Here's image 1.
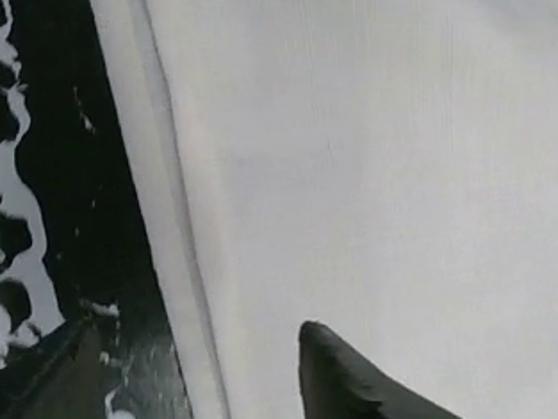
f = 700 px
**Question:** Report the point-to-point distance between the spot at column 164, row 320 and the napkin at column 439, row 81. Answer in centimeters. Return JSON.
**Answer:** {"result_cm": 10}

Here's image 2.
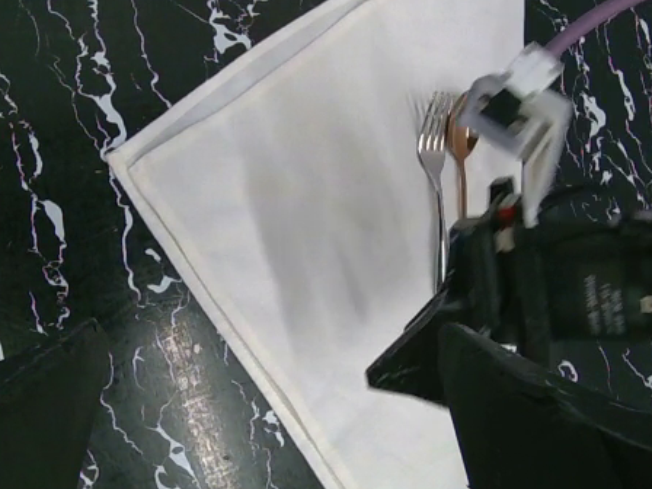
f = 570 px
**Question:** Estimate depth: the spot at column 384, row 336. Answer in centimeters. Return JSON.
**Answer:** {"result_cm": 43}

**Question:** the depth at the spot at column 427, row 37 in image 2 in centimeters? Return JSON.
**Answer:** {"result_cm": 48}

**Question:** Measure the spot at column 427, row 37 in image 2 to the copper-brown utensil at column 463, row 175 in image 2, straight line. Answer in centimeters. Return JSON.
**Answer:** {"result_cm": 12}

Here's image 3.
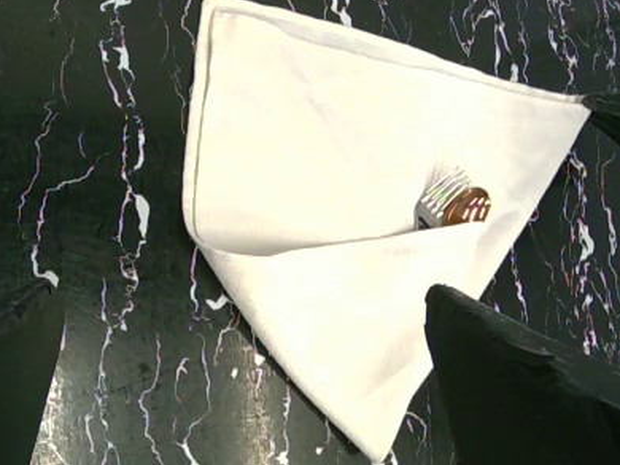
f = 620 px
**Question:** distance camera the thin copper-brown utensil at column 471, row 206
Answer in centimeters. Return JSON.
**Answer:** {"result_cm": 54}

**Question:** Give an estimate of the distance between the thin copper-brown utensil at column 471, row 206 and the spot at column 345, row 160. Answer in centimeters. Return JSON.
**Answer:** {"result_cm": 13}

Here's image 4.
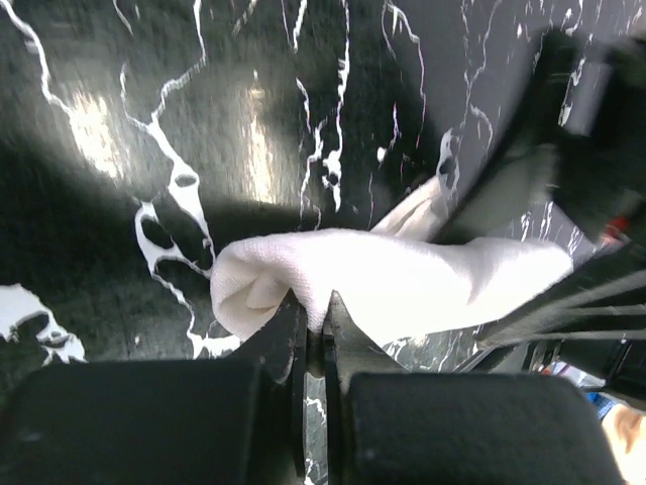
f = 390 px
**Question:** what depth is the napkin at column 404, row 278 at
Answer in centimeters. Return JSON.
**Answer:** {"result_cm": 17}

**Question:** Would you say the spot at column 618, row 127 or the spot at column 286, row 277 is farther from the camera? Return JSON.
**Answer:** {"result": "spot at column 618, row 127"}

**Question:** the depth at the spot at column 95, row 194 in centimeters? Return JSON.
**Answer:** {"result_cm": 11}

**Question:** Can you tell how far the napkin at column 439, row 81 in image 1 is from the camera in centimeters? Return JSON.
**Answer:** {"result_cm": 21}

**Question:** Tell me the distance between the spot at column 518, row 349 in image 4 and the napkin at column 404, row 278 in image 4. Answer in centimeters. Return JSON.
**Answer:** {"result_cm": 32}

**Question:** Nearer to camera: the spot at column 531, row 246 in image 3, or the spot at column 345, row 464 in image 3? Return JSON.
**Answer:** {"result": "spot at column 345, row 464 in image 3"}

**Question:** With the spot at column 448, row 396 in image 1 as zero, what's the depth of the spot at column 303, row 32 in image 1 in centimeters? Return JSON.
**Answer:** {"result_cm": -3}

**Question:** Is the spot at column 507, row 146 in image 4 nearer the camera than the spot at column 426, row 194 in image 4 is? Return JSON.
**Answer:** {"result": true}

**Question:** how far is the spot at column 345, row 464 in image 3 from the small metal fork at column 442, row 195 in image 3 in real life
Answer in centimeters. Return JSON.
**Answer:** {"result_cm": 24}

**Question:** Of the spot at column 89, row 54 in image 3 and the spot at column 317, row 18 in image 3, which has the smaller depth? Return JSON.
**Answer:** {"result": "spot at column 89, row 54 in image 3"}

